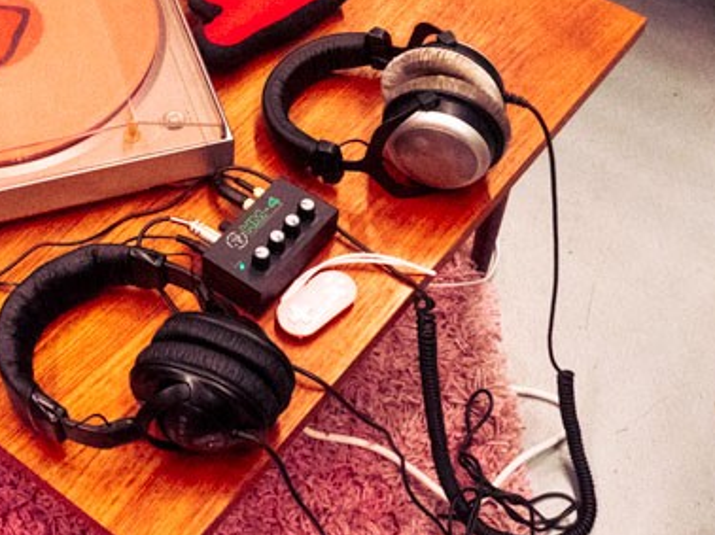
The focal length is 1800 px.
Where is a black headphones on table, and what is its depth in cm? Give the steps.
Location: (167, 377)
Opposite edges: (2, 307), (284, 405)
Size in the image = sqrt((284 - 2)^2 + (405 - 307)^2) = 299 px
Physical size: about 22.7 cm
Depth = focal length * physical size / size in the image = 1800 * 22.7 / 299 = 136.7 cm
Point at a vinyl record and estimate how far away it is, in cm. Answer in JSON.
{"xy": [4, 40], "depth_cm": 159.4}
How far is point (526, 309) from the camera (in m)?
1.942
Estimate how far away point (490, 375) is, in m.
1.870
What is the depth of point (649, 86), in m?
2.158
